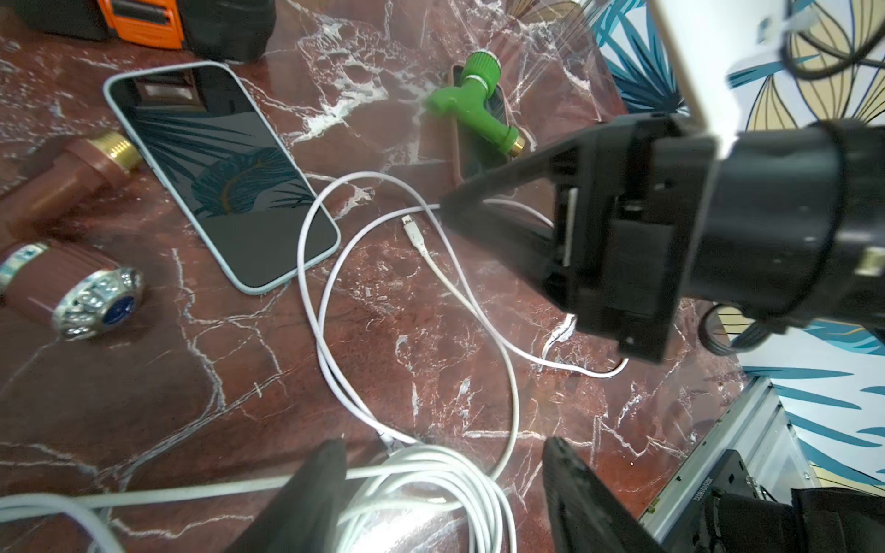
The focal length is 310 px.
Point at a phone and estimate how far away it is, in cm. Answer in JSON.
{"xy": [195, 123], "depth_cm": 20.2}
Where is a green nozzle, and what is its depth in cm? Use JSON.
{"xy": [459, 100], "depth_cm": 30.8}
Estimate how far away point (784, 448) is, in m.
0.474
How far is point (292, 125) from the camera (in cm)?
24.5
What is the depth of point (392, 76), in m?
0.312
